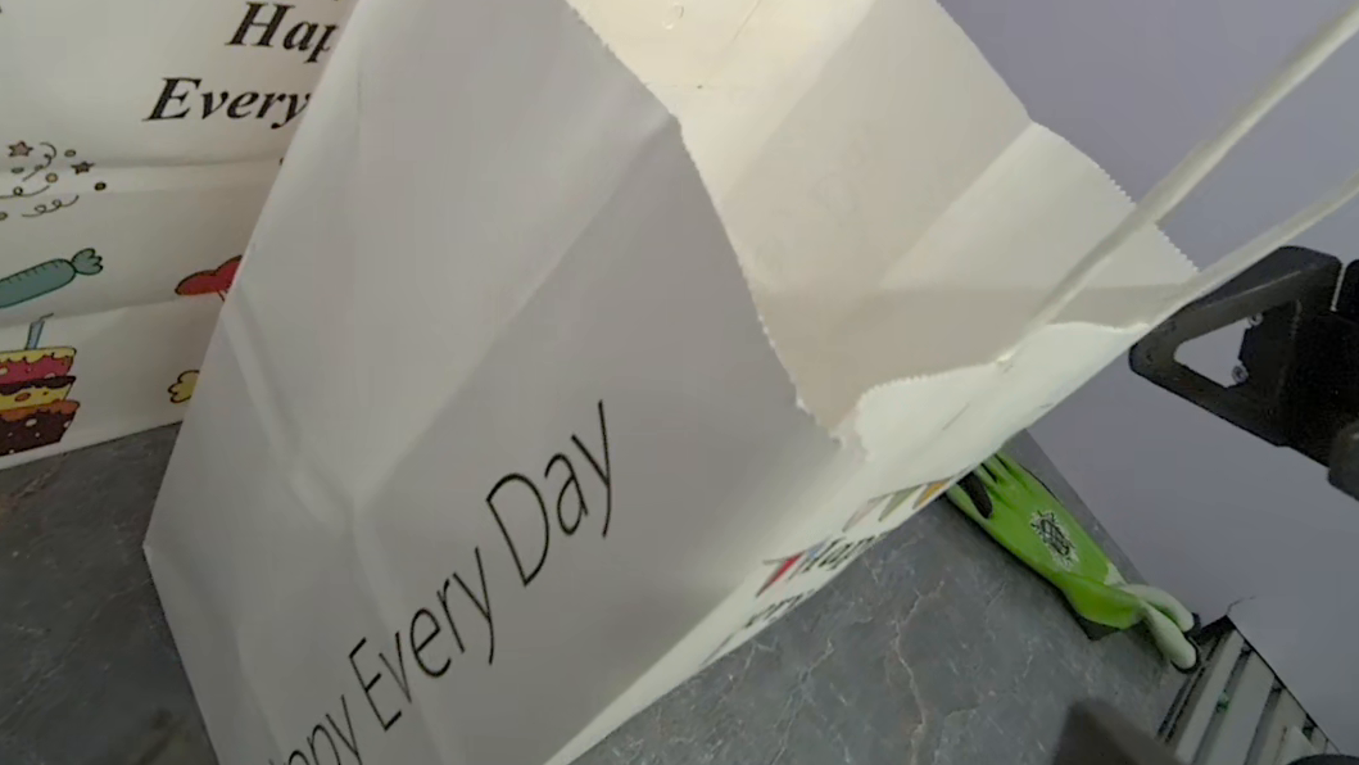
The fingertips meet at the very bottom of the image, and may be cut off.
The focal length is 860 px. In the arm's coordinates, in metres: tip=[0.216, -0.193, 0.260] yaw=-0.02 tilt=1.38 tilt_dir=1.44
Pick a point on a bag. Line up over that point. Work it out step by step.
Bag: at (502, 329)
Where the gripper would land: below the image
Gap right in the image ≈ -0.011 m
Gap up in the image ≈ 0.079 m
Image right, in the arm's axes = (cos(yaw), sin(yaw)) = (cos(-0.02), sin(-0.02)) = (1.000, -0.020)
Image up, in the arm's axes = (-sin(yaw), cos(yaw)) = (0.020, 1.000)
Move = gap right * image right + gap up * image up = -0.011 * (1.000, -0.020) + 0.079 * (0.020, 1.000) = (-0.009, 0.079) m
New position = tip + move = (0.216, -0.193) + (-0.009, 0.079) = (0.207, -0.114) m
Length of the move = sqrt((-0.009)^2 + 0.079^2) = 0.080 m
Already lined up (within 0.02 m)? 0.080 >= 0.02, so no
